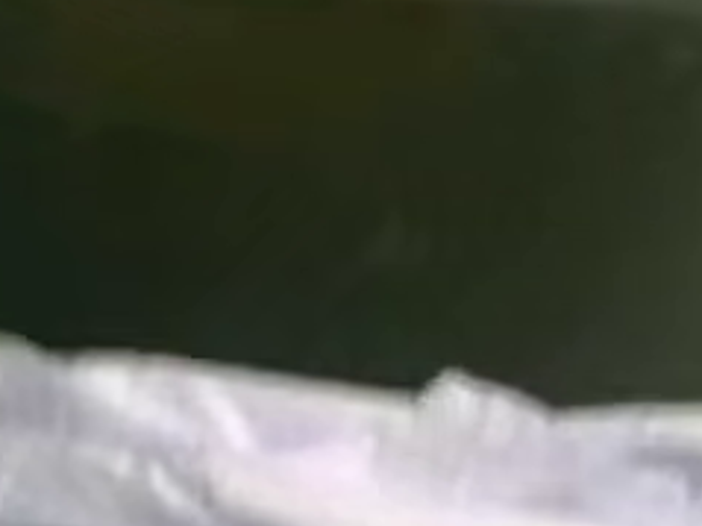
The estimated depth of the surface at (503, 242) from the camera is 453 mm.
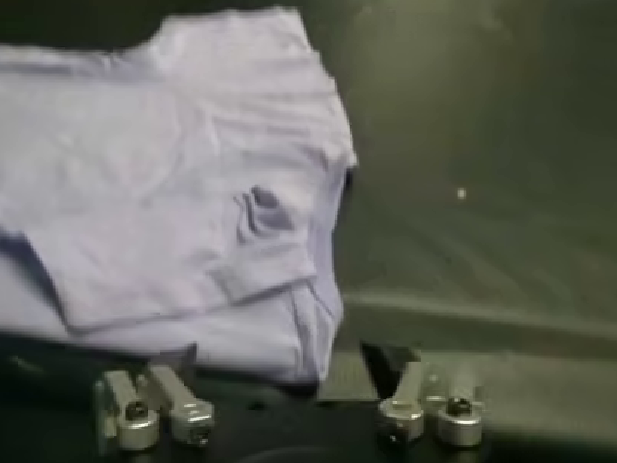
The estimated depth of the surface at (505, 153) from the camera is 411 mm.
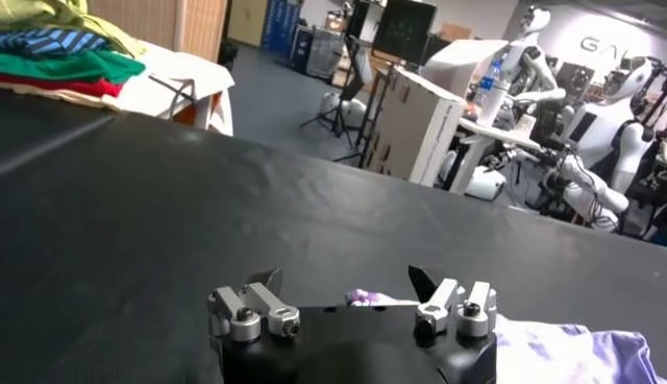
The estimated depth of the surface at (46, 108) from the camera is 499 mm.
